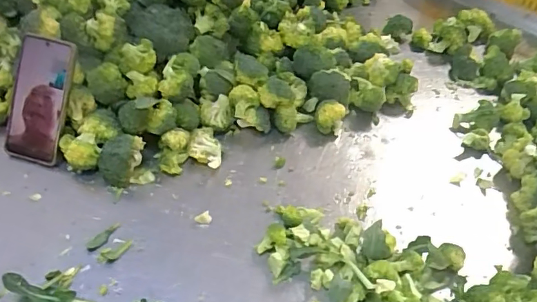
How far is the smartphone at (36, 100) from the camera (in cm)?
63.0
